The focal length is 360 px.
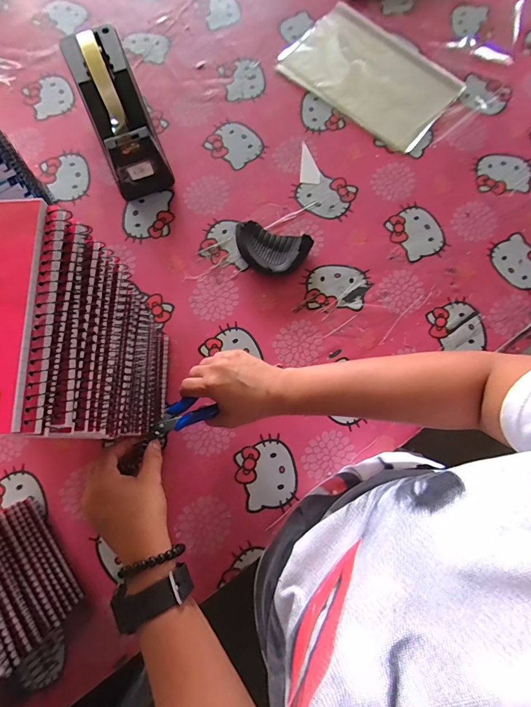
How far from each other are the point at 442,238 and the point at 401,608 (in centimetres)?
47.9

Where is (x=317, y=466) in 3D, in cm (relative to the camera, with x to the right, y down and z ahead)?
(6.5, 14.1, 45.2)

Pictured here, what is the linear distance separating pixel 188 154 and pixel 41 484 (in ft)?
1.647

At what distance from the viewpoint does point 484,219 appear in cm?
53.7

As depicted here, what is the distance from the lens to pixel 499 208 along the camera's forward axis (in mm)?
541

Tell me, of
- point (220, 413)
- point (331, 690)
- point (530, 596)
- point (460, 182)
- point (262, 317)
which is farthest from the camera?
point (460, 182)

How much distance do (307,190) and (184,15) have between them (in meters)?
0.388

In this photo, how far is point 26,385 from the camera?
187 millimetres

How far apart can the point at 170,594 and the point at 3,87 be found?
0.756 meters

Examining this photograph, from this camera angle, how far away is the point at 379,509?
271mm

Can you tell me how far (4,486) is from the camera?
432 mm

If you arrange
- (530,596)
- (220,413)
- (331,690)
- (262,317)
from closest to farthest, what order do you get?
(530,596)
(331,690)
(220,413)
(262,317)

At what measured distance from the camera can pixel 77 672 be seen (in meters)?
0.401

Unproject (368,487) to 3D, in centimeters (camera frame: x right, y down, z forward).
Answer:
(9.3, 12.2, 32.7)

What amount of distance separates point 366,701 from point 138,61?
2.639 ft

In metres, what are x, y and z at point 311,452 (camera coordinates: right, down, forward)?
(0.058, 0.125, 0.455)

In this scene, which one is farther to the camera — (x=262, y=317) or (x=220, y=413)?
(x=262, y=317)

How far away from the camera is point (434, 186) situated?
0.539 m

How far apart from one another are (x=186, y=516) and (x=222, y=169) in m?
0.487

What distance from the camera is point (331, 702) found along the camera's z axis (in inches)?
7.31

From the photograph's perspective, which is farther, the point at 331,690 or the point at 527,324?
the point at 527,324

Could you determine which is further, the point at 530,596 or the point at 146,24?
the point at 146,24

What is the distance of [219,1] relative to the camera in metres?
0.614
